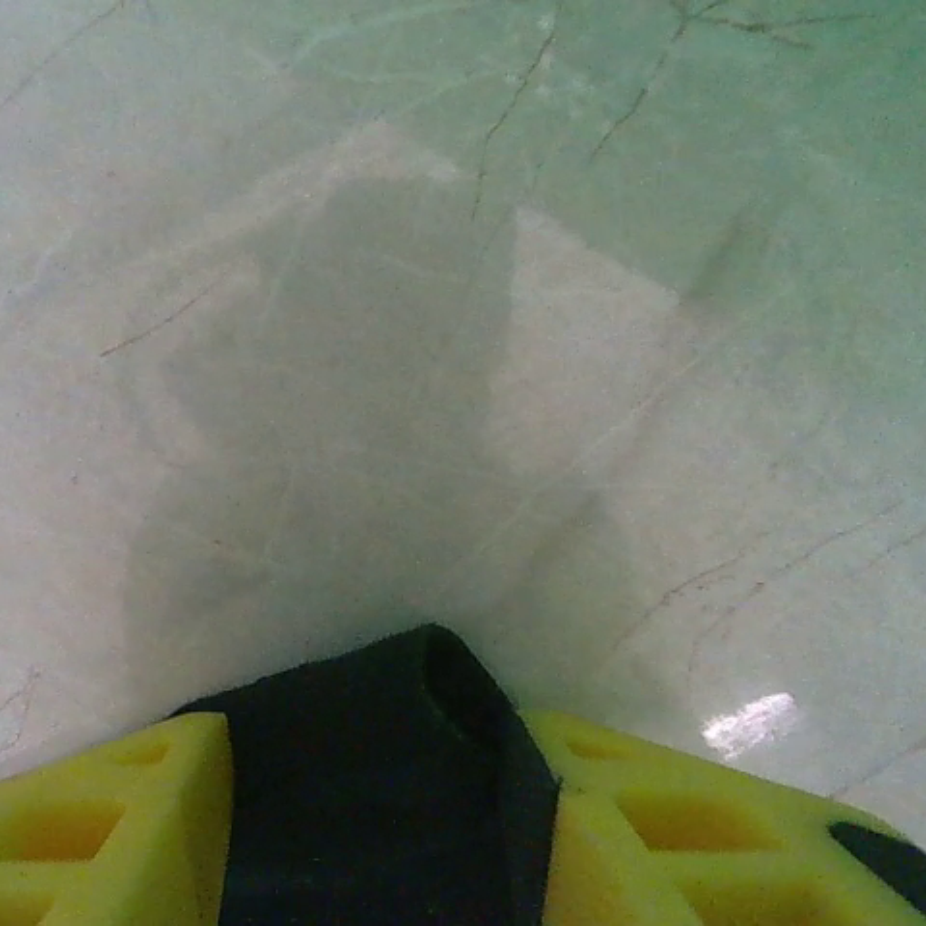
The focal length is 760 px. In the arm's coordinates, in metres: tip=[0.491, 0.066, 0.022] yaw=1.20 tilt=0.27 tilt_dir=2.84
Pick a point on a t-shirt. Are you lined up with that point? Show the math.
T-shirt: pixel (373, 753)
Where the gripper would land: (365, 751)
Error right in the image ≈ 0.001 m
Error up in the image ≈ -0.001 m
Image right, in the arm's axes = (cos(yaw), sin(yaw)) = (cos(1.20), sin(1.20)) = (0.362, 0.932)
Image up, in the arm's axes = (-sin(yaw), cos(yaw)) = (-0.932, 0.362)
Move = error right · image right + error up · image up = 0.001 · (0.362, 0.932) + (-0.001) · (-0.932, 0.362) = (0.001, 0.001) m
Goal = tip + move = (0.491, 0.066) + (0.001, 0.001) = (0.492, 0.067) m
Length of the move = √(0.001² + 0.001²) = 0.001 m
Lined up (within 0.02 m)? 0.001 < 0.02, so yes
